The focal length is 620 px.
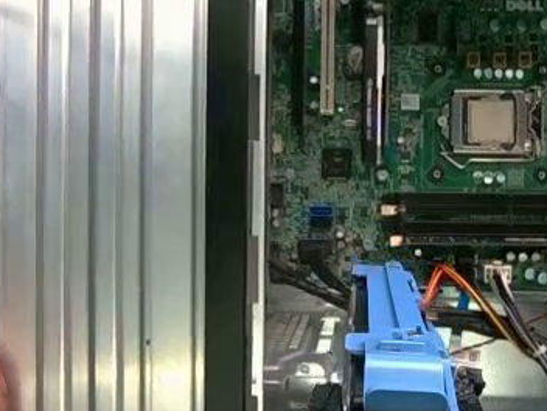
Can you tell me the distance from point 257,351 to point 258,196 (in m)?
0.073

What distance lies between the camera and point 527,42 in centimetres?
41.2

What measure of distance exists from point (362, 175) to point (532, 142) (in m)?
0.122

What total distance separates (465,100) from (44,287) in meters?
0.346

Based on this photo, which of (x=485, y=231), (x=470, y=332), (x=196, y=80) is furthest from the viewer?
(x=196, y=80)

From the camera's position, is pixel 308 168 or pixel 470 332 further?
pixel 308 168

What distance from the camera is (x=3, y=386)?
492 mm

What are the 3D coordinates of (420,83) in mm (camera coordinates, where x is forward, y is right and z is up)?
(425, 104, 87)

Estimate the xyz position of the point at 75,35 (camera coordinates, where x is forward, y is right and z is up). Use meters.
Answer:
(0.477, -0.147, 0.128)

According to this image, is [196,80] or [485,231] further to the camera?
[196,80]

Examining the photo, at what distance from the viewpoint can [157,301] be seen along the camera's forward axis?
481mm

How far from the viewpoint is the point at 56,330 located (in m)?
0.494

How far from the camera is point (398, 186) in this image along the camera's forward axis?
16.93 inches

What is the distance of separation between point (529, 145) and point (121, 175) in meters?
0.300

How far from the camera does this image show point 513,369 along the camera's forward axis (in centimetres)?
44.6

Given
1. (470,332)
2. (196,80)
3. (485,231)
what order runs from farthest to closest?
(196,80)
(485,231)
(470,332)

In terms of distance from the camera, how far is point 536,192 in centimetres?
41.6

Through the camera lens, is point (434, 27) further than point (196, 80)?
No

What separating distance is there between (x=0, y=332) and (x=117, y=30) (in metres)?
0.245

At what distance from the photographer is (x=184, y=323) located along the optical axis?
479 mm

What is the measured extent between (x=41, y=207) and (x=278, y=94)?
203 mm

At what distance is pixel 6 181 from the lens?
493 mm

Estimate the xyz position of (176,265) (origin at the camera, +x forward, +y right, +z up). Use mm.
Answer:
(477, -71, -44)
